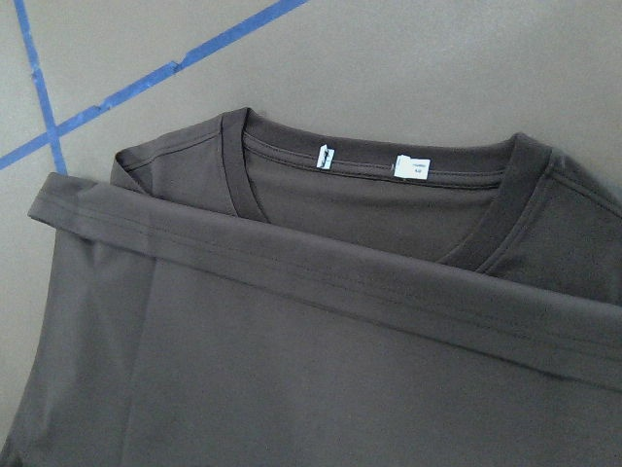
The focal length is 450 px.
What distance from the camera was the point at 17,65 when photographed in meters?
0.377

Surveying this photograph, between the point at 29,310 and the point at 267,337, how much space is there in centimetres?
21.6

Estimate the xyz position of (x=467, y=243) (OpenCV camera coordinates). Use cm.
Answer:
(8.9, 0.7, 25.6)

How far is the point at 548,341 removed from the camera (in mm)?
240

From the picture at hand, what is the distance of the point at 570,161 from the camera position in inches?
9.33

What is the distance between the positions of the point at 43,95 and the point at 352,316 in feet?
1.009

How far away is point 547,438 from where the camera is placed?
240 mm

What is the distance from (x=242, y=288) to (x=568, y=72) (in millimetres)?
231

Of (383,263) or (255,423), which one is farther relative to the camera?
(255,423)

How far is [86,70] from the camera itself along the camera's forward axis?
35.1 cm

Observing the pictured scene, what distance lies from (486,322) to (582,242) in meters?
0.066

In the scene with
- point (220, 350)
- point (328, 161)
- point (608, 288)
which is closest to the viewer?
point (608, 288)

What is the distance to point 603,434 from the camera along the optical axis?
0.231 metres

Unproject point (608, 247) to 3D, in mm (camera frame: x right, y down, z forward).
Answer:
(155, 8, 234)

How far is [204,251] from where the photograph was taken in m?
0.313

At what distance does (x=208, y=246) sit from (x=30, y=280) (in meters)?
0.172

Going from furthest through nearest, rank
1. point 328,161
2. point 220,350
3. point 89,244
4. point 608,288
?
1. point 89,244
2. point 220,350
3. point 328,161
4. point 608,288

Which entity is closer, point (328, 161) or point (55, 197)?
point (328, 161)

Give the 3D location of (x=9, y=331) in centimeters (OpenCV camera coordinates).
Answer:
(-25.5, 8.3, 37.7)

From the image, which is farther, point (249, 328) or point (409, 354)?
point (249, 328)

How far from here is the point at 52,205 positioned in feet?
1.161

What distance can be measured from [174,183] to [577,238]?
0.845 ft

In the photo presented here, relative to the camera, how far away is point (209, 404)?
1.016 feet
